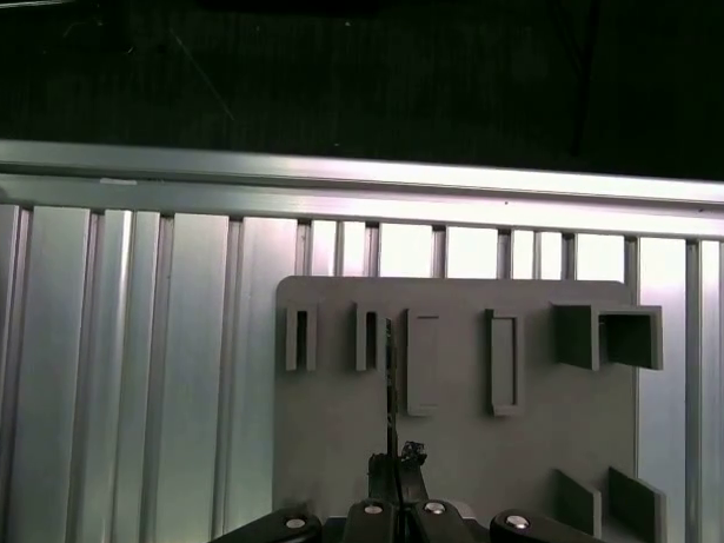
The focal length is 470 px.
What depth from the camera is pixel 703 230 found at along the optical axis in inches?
11.19

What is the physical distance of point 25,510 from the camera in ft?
0.83

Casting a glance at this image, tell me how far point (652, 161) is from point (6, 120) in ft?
5.04

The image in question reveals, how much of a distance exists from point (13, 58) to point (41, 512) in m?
1.21

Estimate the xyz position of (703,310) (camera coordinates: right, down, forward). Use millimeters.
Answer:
(209, 24, 281)

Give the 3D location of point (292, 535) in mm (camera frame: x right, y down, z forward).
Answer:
(-15, 56, 98)

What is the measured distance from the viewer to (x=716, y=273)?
0.930ft

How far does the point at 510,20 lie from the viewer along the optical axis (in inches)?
45.00

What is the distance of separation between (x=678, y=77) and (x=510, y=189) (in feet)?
3.97

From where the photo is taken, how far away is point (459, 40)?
3.719 ft

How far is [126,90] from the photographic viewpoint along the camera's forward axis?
1084 millimetres

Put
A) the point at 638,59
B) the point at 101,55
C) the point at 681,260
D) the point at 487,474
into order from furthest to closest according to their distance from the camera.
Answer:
the point at 638,59, the point at 101,55, the point at 681,260, the point at 487,474

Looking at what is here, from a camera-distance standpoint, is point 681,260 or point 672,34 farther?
point 672,34

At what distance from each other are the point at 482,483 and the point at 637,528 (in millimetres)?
80

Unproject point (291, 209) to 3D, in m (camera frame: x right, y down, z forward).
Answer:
(-0.041, -0.036, 0.270)

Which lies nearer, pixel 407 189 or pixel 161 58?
pixel 407 189

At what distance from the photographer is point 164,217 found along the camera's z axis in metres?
0.27

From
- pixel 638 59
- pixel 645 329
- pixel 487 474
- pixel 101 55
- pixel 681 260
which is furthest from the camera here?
pixel 638 59

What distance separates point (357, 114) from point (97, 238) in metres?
0.93

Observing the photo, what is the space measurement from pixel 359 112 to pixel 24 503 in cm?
101.0

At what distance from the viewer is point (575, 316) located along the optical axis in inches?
9.76

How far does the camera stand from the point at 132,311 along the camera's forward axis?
26.1cm

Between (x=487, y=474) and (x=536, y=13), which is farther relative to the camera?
(x=536, y=13)
